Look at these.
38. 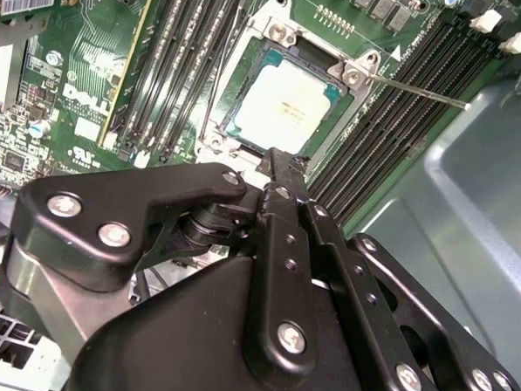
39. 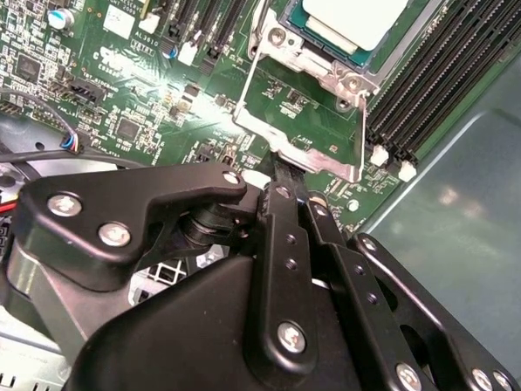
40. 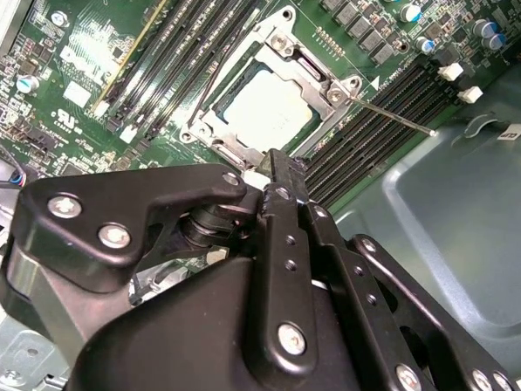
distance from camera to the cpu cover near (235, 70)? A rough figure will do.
~20cm
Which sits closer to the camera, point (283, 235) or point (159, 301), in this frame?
point (159, 301)
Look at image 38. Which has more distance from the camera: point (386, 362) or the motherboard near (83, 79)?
the motherboard near (83, 79)
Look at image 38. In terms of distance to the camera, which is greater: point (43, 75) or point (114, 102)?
point (43, 75)
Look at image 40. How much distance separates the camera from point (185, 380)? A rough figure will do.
~5cm
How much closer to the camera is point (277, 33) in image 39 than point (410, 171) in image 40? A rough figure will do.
6cm
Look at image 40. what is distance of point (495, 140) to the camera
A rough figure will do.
~19cm
